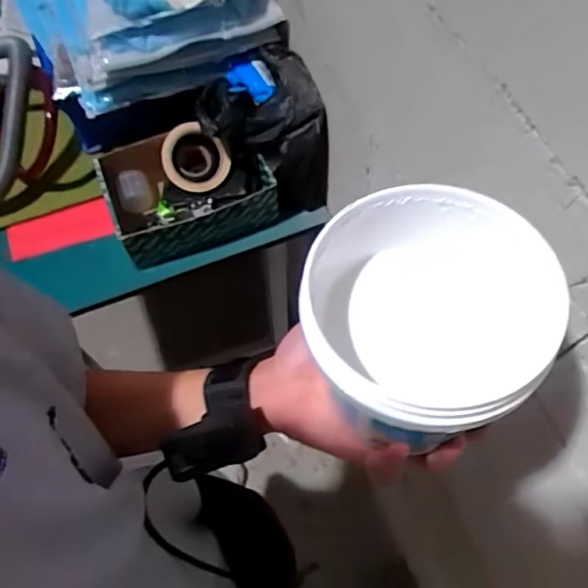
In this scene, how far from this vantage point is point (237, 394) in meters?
0.387

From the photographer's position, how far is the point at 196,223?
0.809 m

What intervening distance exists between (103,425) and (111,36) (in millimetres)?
565

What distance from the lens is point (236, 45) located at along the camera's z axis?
0.803m

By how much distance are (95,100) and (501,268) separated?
695 mm

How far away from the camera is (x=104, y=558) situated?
28.9 cm

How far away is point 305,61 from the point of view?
2.568ft

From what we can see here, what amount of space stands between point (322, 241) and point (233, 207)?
1.792 feet

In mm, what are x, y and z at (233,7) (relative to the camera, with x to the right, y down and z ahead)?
(-84, -400, 769)

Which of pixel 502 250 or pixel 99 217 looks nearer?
pixel 502 250

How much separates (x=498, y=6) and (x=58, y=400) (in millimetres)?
432

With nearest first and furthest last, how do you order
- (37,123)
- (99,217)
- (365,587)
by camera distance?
1. (99,217)
2. (37,123)
3. (365,587)

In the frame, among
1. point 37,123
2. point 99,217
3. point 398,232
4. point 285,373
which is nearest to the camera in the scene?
point 398,232

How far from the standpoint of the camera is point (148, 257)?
0.839 metres

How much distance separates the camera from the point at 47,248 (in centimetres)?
88.5

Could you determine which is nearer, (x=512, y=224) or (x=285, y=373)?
(x=512, y=224)

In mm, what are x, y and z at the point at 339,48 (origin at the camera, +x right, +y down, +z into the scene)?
(56, -300, 674)

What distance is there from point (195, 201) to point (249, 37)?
0.256 m

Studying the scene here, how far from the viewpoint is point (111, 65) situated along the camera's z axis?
0.748 m

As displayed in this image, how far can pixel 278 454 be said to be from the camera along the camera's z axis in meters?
1.472

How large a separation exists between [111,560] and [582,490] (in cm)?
39.6

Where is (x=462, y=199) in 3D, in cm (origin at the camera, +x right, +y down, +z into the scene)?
(9.3, -5.2, 30.3)

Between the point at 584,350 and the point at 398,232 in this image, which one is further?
the point at 584,350
